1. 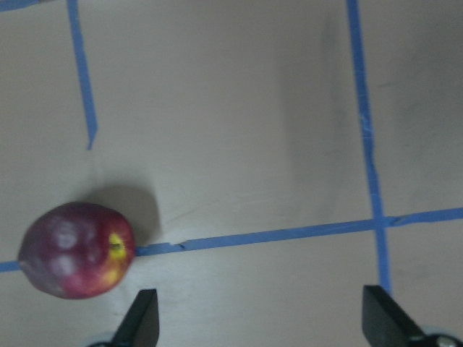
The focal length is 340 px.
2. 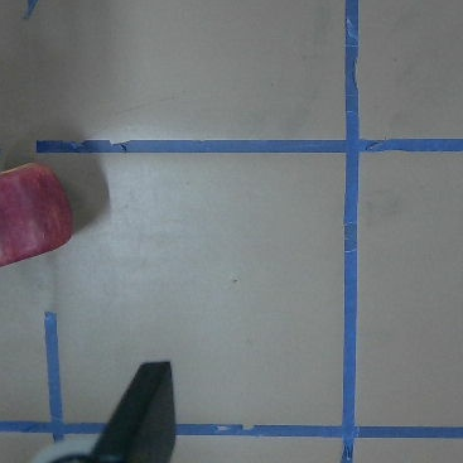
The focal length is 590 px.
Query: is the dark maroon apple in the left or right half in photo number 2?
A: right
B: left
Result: B
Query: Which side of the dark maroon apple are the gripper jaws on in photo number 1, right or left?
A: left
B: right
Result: B
